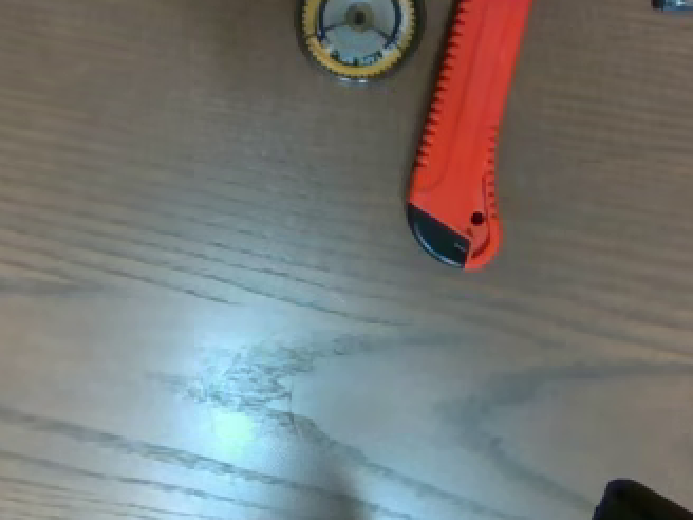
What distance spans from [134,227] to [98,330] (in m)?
0.048

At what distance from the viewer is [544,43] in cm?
26.8

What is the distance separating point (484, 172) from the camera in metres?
0.262

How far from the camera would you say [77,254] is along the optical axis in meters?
0.273

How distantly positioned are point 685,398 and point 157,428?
0.221 meters

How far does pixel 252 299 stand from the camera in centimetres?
28.1

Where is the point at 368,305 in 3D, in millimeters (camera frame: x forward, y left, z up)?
(284, -8, -19)

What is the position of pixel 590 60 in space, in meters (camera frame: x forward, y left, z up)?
(0.270, -0.090, 0.075)

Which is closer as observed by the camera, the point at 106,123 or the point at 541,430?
the point at 106,123

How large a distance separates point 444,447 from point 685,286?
0.116 m

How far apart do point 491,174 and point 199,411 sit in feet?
0.502

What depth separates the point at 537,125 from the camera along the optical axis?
274 millimetres

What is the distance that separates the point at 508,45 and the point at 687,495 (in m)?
0.204

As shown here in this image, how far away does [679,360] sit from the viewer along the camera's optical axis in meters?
0.295

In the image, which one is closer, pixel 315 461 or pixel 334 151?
pixel 334 151

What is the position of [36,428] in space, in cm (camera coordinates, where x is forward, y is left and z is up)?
(28.7, 13.6, -7.4)

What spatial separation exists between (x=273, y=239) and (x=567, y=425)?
0.478 ft

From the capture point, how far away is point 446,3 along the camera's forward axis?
0.263m

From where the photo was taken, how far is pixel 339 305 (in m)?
0.283

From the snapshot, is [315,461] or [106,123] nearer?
[106,123]

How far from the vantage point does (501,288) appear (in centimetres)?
28.5
